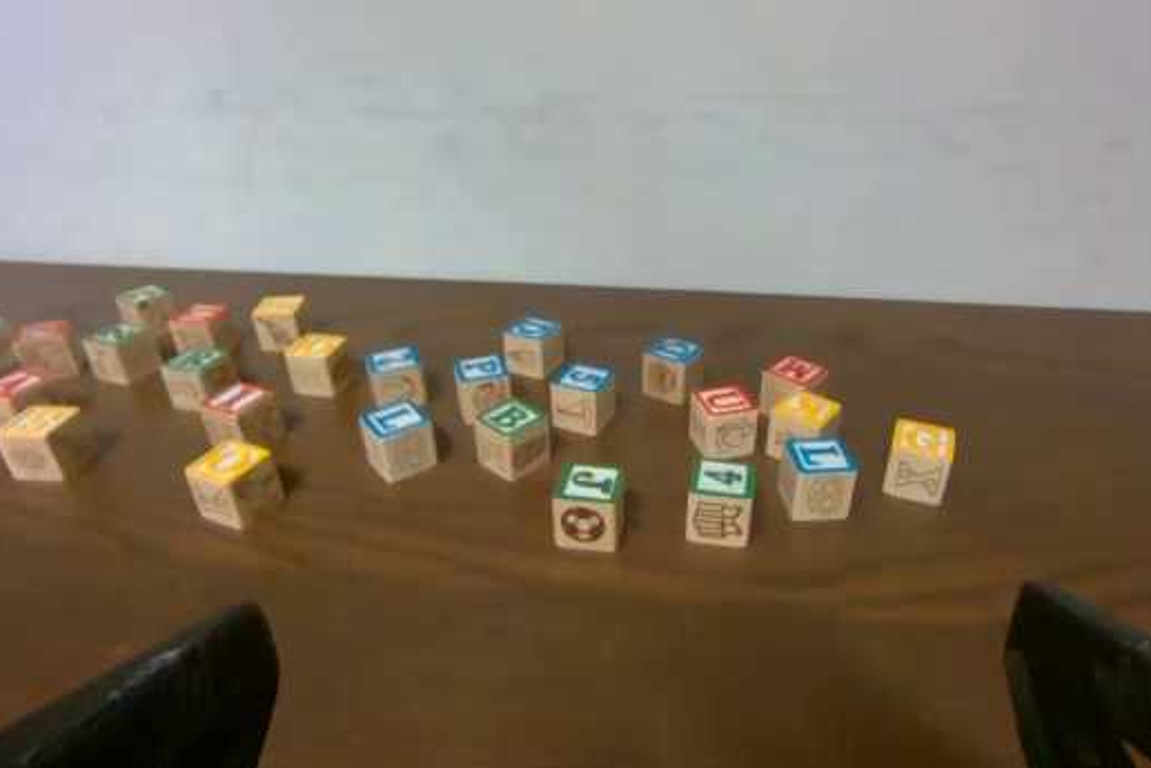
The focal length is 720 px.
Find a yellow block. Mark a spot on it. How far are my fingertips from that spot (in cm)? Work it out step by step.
Where the fingertips would meet: at (623, 662), depth ~ 9.5 cm
Yellow block: at (927, 437), depth ~ 37.8 cm
Forward = object depth - fingertip depth = 37.8 - 9.5 = 28.3 cm
Right of the fingertips ~ 15.9 cm
Down from the fingertips ~ -1.4 cm
Straight-line distance = sqrt(forward**2 + right**2 + down**2) = sqrt(28.3**2 + 15.9**2 + (-1.4)**2) = 32.5 cm
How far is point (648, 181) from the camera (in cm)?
57.8
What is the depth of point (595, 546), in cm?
34.8
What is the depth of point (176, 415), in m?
0.450
